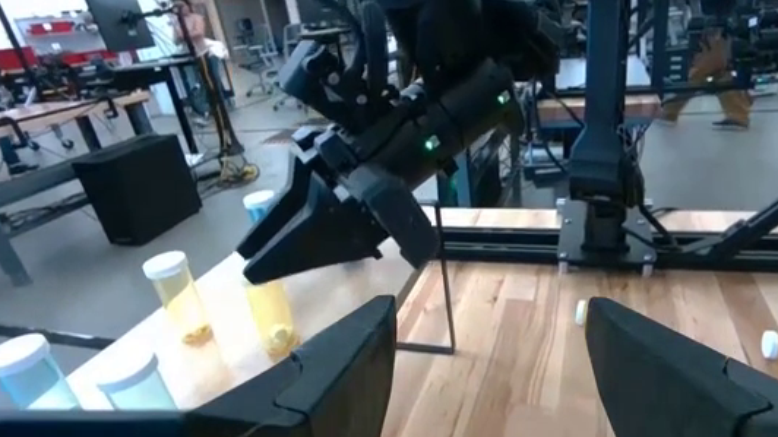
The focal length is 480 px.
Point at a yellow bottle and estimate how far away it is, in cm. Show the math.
Position in the image: (167, 271)
Opposite edges: (159, 254), (203, 340)
Size in the image = √((203 - 159)² + (340 - 254)²) = 97 px
Real size ≈ 6.8 cm
Depth = focal length × real size / size in the image = 480 × 6.8 / 97 = 33.6 cm
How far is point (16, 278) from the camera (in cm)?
253.0
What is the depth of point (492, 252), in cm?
67.9
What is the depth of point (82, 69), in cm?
313.9
